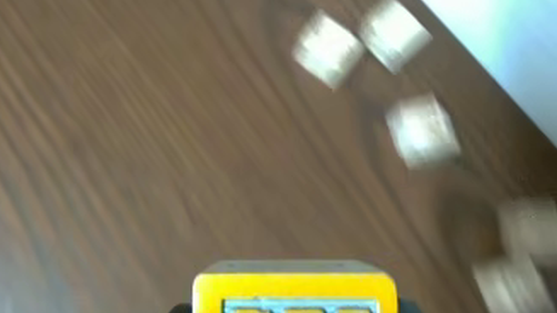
(1) Depth reading at the spot at 99,62, in centimetres?
Solution: 39.3 centimeters
(2) Depth reading at the spot at 33,50, in centimetres?
Solution: 38.7 centimeters
(3) Depth reading at the spot at 166,165, in centimetres?
Solution: 38.2 centimeters
(4) Depth reading at the spot at 419,148, in centimetres?
Solution: 38.8 centimeters
(5) Depth reading at the spot at 176,33, in centimetres?
Solution: 40.7 centimeters
(6) Depth reading at the spot at 401,254, in centimetres?
Solution: 39.4 centimeters
